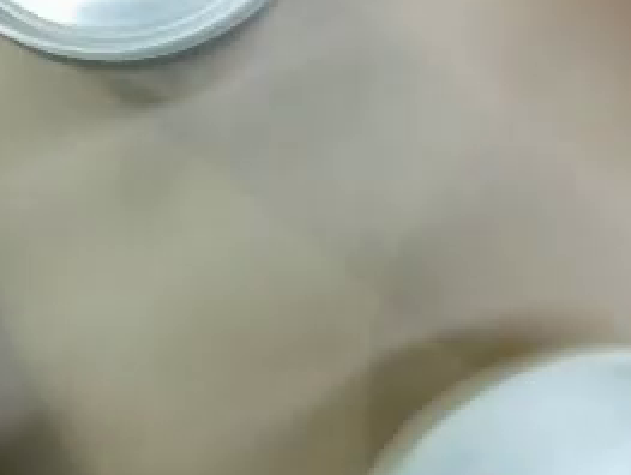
Query: Which one is closer up, the point at (512, 181) or the point at (27, 265)? Use a full sentence.
Result: Checking the point at (512, 181) against the point at (27, 265), the one with less depth is the point at (27, 265).
Query: Please tell me whether the point at (483, 238) or the point at (73, 221) is farther from the camera. Use a full sentence.
Result: Out of the point at (483, 238) and the point at (73, 221), the one further from the camera is the point at (483, 238).
Query: how far away is the point at (217, 233) from the camera in this shot
Use a full sentence.
Result: The point at (217, 233) has a depth from the camera of 210 mm.
